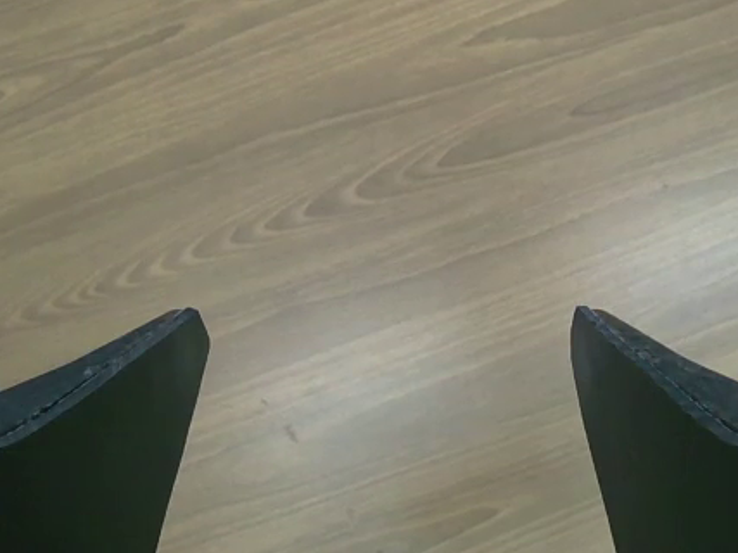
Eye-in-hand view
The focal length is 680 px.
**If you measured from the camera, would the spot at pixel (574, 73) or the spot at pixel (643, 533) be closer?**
That would be the spot at pixel (643, 533).

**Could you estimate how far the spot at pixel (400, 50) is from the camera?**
Looks like 46.0 centimeters.

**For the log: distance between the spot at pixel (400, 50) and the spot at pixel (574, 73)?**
My estimate is 12.0 centimeters.

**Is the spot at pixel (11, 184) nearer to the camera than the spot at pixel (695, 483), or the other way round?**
The spot at pixel (695, 483), by the look of it.

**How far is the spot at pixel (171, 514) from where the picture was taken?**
Depth: 41.3 centimeters.

